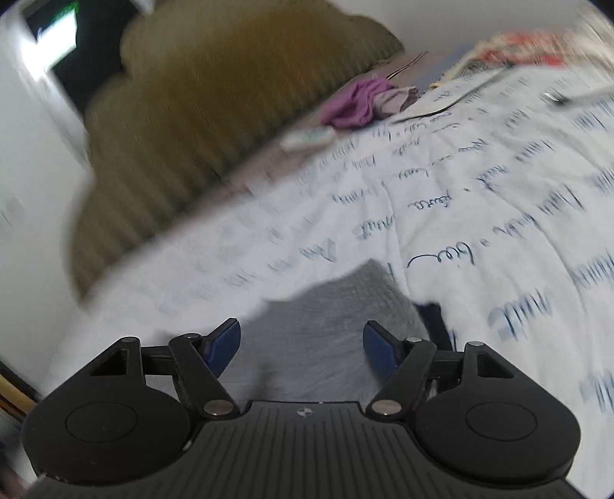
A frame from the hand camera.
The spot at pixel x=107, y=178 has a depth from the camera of seventy-three centimetres.
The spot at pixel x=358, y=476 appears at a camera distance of four centimetres.
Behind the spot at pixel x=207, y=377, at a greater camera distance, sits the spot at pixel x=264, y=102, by ninety-one centimetres.
